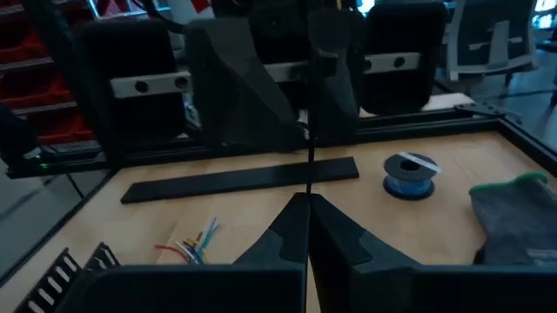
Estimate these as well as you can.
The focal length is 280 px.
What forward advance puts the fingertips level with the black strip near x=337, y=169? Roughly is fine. About 13 in.
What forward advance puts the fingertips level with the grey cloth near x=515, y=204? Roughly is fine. About 7 in.
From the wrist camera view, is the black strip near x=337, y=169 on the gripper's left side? Nope
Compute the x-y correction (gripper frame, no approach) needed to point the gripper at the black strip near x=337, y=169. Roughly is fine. Go 3 in right and 5 in down.
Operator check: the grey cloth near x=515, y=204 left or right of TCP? Easy: right.
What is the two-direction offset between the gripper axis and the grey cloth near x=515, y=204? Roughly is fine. It's 10 in right and 4 in down in the gripper's frame.
